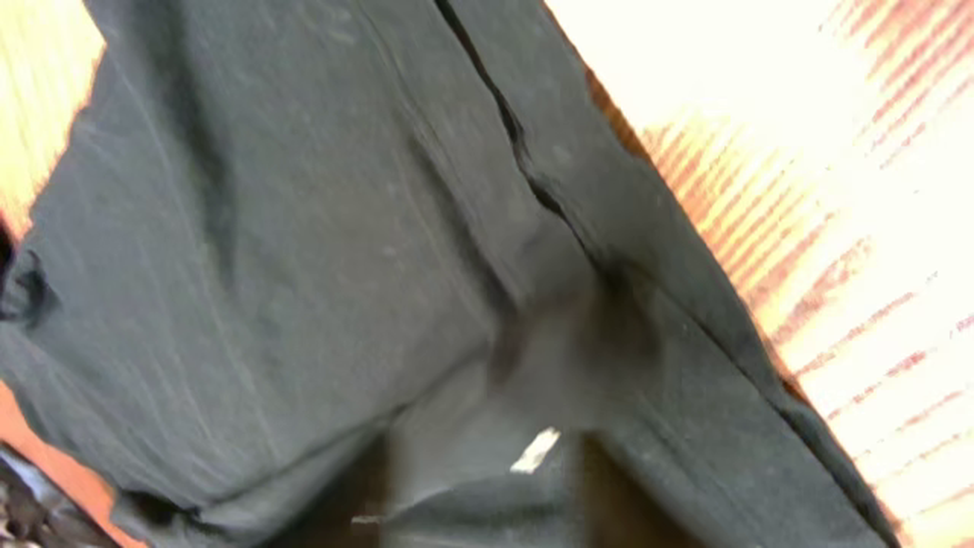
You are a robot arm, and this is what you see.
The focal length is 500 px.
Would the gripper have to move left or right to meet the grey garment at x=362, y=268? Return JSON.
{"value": "left"}
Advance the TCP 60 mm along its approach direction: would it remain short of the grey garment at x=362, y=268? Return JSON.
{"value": true}
